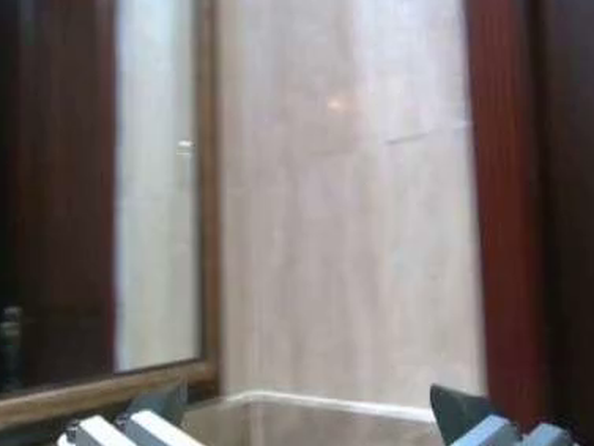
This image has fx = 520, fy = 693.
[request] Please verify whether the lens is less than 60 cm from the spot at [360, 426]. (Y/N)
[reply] N
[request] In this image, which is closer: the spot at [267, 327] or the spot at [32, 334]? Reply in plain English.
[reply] It's the spot at [267, 327].
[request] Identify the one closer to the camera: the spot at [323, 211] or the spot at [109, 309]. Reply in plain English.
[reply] The spot at [323, 211] is closest.
